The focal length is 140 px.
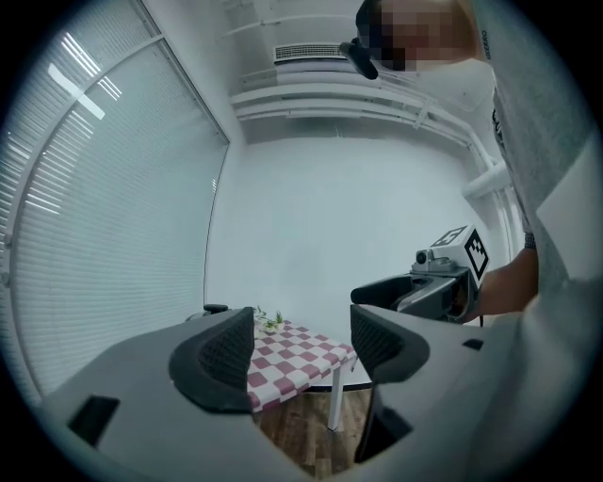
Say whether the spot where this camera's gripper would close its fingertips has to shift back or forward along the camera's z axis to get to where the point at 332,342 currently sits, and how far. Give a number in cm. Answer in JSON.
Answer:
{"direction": "forward", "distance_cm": 59.0}

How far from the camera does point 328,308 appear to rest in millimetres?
1039

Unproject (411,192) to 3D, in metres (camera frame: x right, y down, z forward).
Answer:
(1.080, -0.451, 1.169)

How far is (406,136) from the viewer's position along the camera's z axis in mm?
1329

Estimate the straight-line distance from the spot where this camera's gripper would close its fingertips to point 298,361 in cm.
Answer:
66.2

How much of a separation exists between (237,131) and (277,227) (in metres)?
1.156

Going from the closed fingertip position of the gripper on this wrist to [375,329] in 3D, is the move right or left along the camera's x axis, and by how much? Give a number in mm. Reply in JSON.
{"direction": "right", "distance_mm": 29}

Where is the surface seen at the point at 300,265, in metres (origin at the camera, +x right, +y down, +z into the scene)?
(-0.017, 0.227, 1.129)

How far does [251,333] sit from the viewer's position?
0.258 ft

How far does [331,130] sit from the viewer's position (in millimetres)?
1398

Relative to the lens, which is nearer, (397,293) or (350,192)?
(397,293)

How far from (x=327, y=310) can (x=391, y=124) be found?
2.306 metres

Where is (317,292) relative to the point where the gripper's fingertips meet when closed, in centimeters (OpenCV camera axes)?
(11.0, 37.7, 96.4)

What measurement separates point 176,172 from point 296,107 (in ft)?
3.998

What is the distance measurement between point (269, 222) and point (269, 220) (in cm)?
1.8

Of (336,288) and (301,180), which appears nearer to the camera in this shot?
(336,288)

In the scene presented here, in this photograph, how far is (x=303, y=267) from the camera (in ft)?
3.686

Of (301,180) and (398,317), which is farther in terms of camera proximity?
(301,180)

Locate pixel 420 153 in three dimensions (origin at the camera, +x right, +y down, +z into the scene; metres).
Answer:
(1.427, -1.015, 1.262)

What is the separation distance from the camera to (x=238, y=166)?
134.8cm

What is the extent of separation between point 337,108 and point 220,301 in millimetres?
2109

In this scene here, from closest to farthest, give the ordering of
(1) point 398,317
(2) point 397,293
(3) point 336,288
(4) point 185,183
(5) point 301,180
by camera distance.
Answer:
1. (1) point 398,317
2. (2) point 397,293
3. (4) point 185,183
4. (3) point 336,288
5. (5) point 301,180

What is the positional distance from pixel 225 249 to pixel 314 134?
153.7 cm

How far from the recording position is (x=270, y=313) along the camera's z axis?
1073mm

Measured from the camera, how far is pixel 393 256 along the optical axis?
1071 mm

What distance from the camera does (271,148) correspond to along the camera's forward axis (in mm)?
1400

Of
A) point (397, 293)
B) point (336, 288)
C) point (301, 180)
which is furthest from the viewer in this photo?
point (301, 180)
